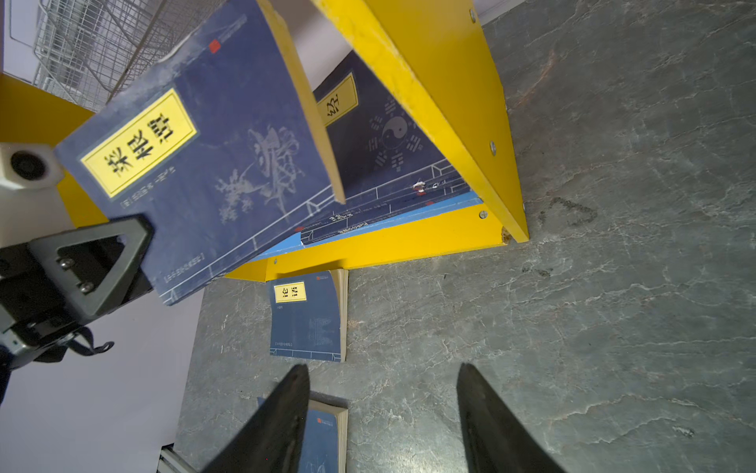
Fingertips to the pale-yellow title label @ (x=289, y=293): how far? Reply in plain English.
=> 42.7 centimetres from the fingertips.
Fingertips to the navy book @ (x=206, y=151): how far? Reply in plain English.
=> 16.8 centimetres from the fingertips.
